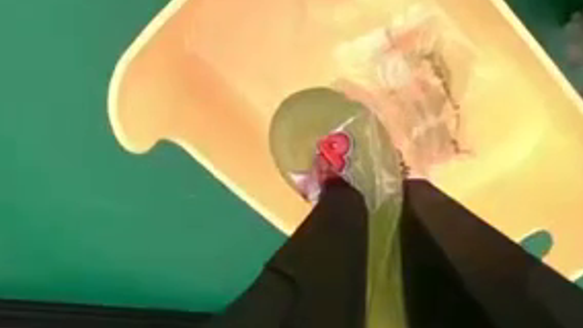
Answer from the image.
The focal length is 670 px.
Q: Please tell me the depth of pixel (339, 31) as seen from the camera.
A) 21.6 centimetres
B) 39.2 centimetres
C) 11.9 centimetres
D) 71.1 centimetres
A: A
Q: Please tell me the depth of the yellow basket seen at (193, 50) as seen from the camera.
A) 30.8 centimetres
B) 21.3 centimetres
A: B
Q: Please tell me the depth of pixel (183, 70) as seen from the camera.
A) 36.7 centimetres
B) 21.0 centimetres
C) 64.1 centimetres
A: B
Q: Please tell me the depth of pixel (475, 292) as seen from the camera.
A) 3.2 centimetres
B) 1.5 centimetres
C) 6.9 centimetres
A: C
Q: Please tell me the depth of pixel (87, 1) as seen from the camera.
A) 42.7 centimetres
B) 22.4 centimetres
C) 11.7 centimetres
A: B
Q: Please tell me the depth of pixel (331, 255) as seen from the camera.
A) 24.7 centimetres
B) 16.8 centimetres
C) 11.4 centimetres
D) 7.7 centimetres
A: D
